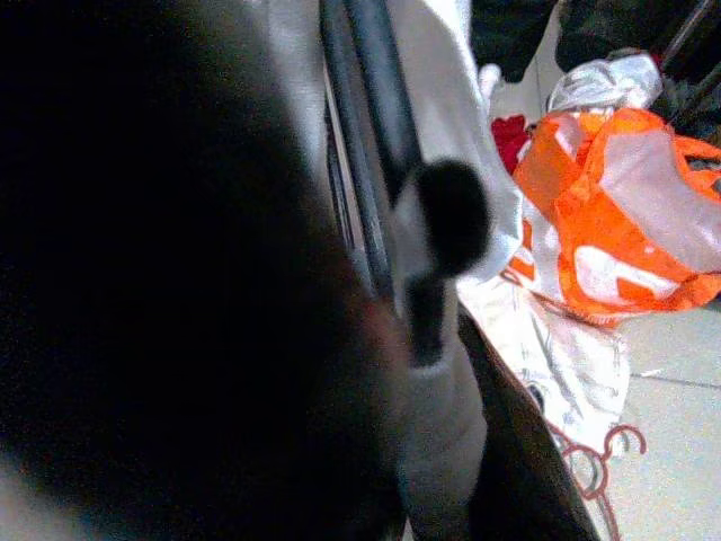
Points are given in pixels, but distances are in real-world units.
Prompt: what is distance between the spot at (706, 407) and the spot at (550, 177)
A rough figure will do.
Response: 532 mm

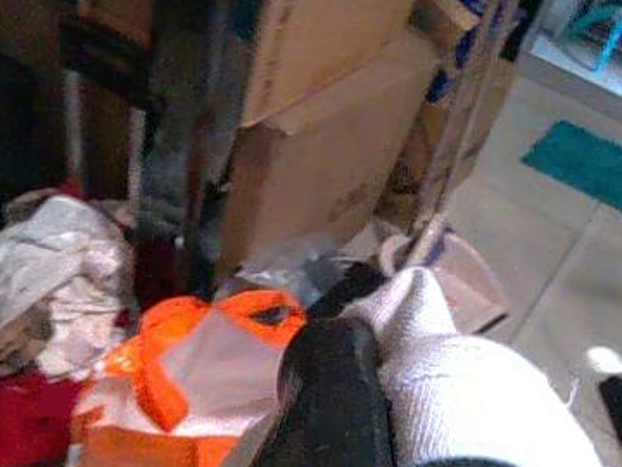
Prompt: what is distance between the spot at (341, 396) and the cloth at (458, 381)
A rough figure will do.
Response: 13 mm

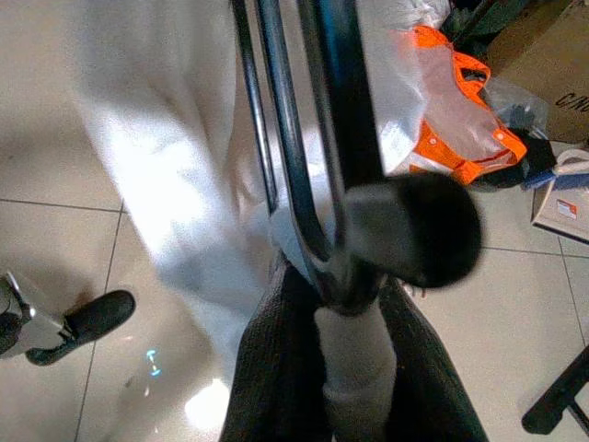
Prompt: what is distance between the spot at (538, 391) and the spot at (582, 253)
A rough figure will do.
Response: 408 mm

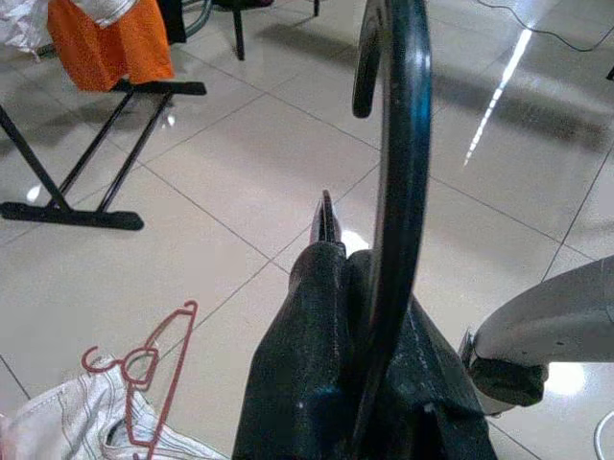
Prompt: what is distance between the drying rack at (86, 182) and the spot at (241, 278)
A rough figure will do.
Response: 574 mm

